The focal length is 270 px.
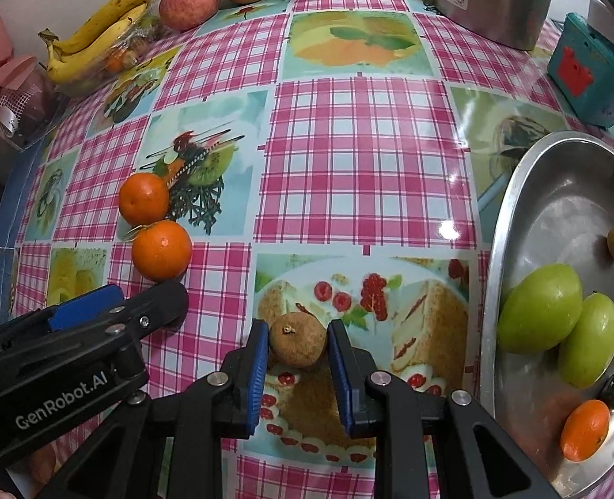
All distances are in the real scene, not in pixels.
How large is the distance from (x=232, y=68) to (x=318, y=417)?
0.847ft

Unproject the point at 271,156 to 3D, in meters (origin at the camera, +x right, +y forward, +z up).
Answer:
(-0.021, 0.156, 0.057)

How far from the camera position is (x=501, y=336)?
9.7 centimetres

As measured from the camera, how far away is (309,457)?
112 millimetres

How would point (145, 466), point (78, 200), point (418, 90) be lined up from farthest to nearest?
1. point (78, 200)
2. point (418, 90)
3. point (145, 466)

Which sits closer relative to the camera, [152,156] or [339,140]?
[339,140]

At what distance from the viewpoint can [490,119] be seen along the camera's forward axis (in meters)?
0.136

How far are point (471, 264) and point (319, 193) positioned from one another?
0.090 m

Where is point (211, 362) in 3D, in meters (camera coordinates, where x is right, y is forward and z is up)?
(-0.053, 0.134, -0.062)

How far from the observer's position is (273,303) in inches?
5.37

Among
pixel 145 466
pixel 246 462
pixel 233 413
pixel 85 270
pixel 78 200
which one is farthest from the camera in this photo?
pixel 78 200

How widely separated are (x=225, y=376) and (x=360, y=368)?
0.044m

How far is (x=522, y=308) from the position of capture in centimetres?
8.9

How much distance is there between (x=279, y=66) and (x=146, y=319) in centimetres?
19.5

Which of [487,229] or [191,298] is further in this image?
[191,298]

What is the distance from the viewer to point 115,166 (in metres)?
0.191

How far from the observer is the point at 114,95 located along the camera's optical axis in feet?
0.745

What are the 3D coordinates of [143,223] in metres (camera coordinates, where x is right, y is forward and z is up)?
(-0.102, 0.147, 0.017)

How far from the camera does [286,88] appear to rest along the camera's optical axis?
16.9 cm

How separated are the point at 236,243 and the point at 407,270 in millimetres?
92

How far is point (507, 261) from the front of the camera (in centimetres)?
10.5

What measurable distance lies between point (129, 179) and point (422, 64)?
0.221 meters

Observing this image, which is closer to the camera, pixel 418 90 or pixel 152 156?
pixel 418 90
